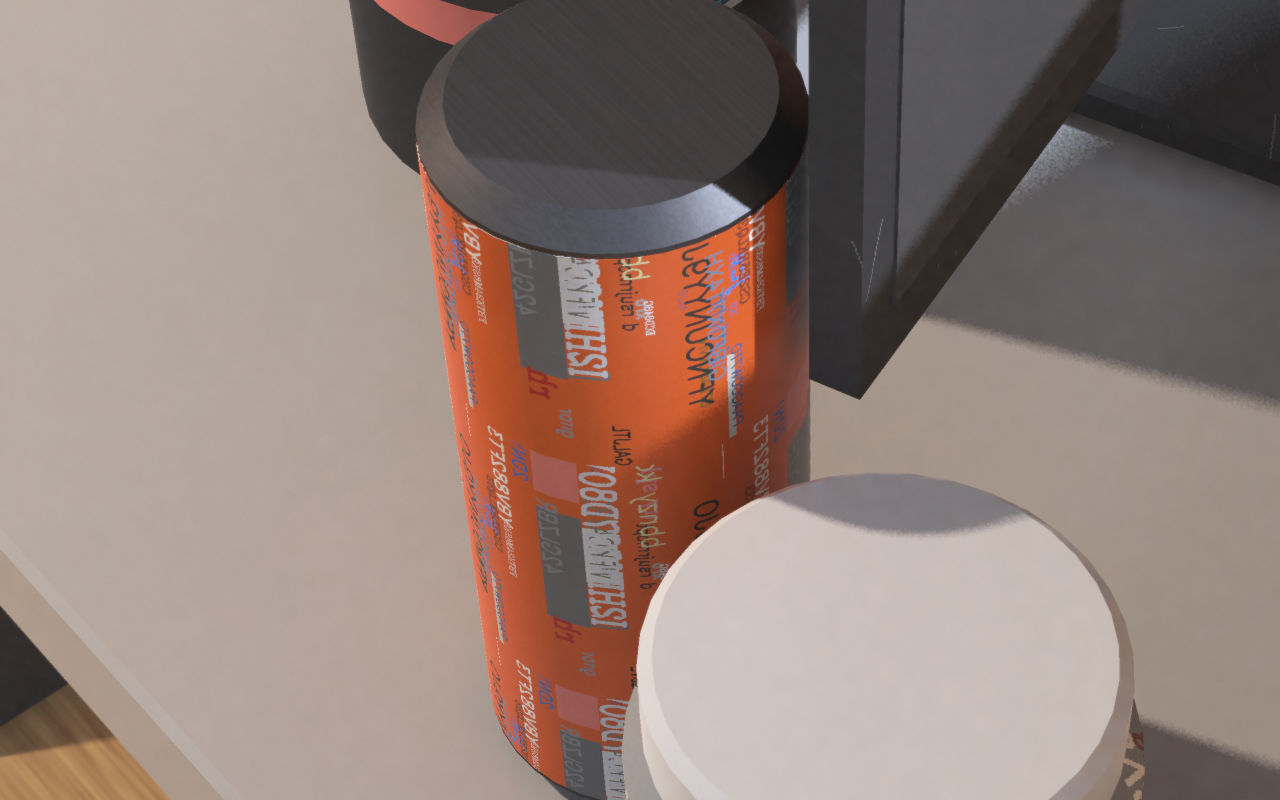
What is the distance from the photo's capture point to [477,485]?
435 millimetres

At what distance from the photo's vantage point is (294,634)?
506 millimetres

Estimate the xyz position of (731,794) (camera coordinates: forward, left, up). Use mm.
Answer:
(364, -11, -48)

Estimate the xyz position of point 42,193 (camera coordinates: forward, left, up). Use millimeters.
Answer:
(582, 117, 40)

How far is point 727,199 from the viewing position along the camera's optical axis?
1.260 ft

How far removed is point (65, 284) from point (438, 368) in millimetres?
76

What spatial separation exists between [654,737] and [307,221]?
225 millimetres

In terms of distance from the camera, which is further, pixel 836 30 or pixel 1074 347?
pixel 1074 347

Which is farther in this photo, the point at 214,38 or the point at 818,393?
the point at 214,38

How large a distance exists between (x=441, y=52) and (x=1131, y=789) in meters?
0.22

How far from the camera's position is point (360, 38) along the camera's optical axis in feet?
1.89

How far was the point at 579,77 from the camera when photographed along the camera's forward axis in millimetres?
398

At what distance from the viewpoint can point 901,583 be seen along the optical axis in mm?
385

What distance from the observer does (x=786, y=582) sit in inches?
15.19

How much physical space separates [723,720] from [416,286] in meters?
0.20

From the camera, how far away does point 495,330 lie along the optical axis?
0.40 metres

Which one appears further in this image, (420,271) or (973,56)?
(420,271)
